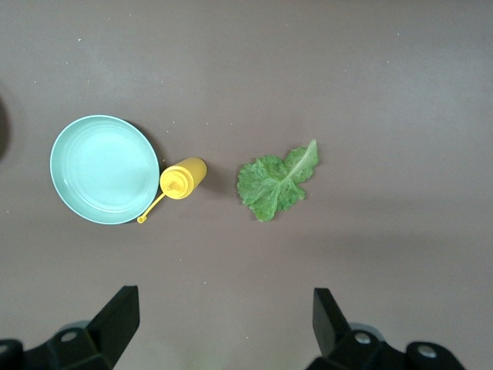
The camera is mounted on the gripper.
[request] Of the green lettuce leaf near (267, 186) and the yellow squeeze bottle near (179, 180), which do my fingertips lie closer to?
[1] the green lettuce leaf [2] the yellow squeeze bottle
[reply] [2]
